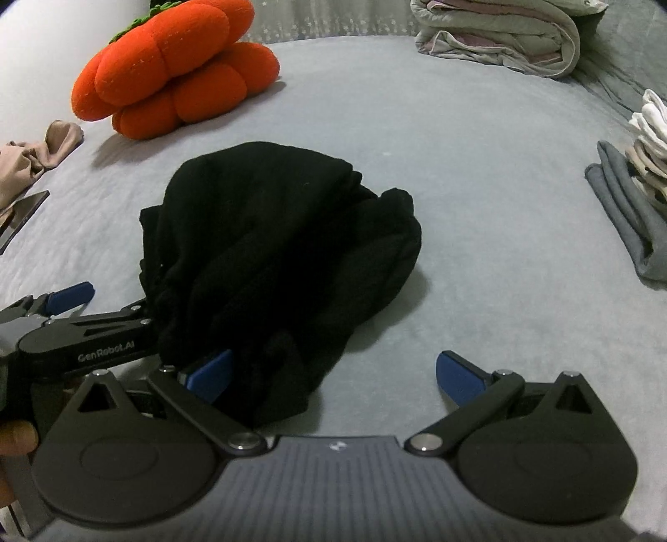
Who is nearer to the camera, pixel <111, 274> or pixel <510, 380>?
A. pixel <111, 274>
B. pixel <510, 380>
B
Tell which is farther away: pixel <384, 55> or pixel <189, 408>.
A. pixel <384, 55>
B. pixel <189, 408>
A
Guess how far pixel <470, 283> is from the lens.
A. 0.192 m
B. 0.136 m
A
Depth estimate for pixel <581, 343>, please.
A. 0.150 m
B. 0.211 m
A
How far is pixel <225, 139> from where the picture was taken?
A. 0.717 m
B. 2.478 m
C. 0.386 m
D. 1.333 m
C
